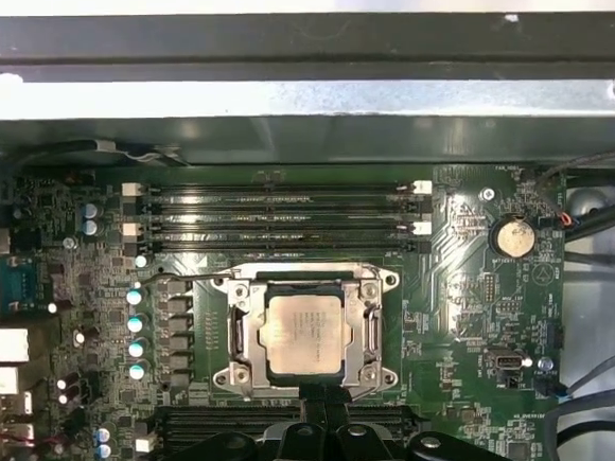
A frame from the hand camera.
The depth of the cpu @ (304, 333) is 22 centimetres.
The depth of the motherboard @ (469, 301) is 23 centimetres.
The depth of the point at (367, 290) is 23 centimetres.
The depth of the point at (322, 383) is 23 centimetres.
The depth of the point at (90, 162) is 22 centimetres.
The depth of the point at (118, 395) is 23 centimetres.
